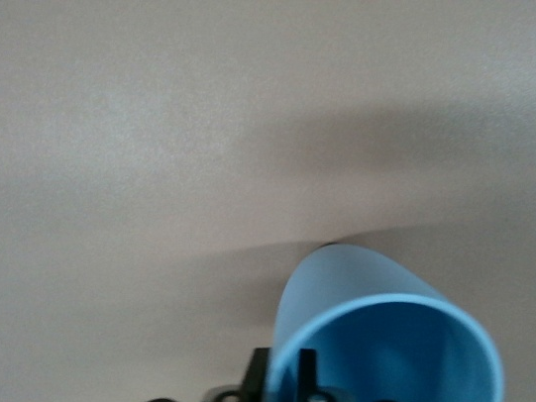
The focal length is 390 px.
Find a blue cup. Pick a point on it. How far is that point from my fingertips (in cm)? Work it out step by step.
Where the fingertips would meet: pixel (284, 387), depth ≈ 16.4 cm
Blue cup: pixel (389, 339), depth ≈ 20.5 cm
Ahead = object depth - fingertip depth = 20.5 - 16.4 = 4.1 cm
Right of the fingertips ≈ 5.4 cm
Down from the fingertips ≈ -1.0 cm
Distance = √(ahead² + right² + down²) = √(4.1² + 5.4² + (-1.0)²) = 6.9 cm
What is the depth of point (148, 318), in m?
0.226
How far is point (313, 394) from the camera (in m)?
0.124
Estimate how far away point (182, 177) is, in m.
0.206
